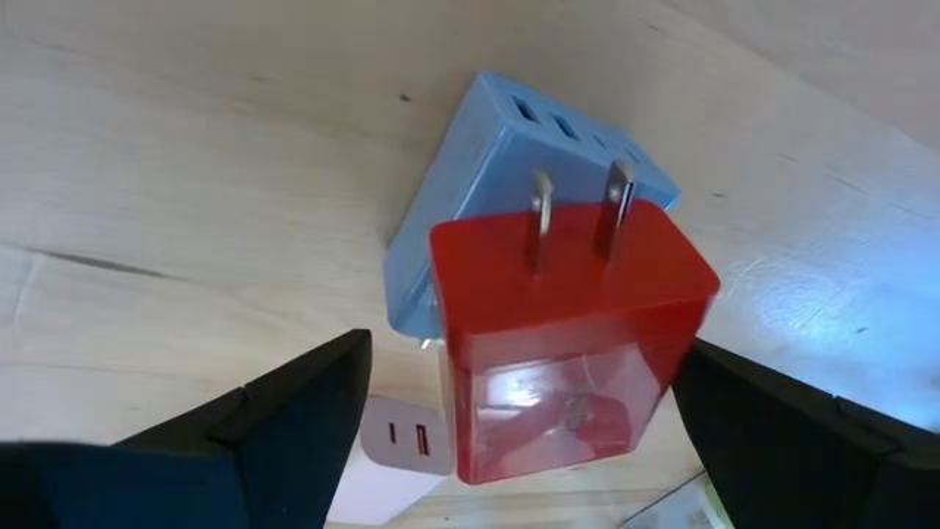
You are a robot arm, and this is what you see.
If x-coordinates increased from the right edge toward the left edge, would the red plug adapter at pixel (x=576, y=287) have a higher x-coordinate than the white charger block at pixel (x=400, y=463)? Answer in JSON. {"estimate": "no"}
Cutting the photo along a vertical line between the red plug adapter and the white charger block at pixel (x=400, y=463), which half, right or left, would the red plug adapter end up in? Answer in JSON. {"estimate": "right"}
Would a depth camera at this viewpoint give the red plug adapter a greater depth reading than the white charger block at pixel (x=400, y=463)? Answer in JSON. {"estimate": "no"}
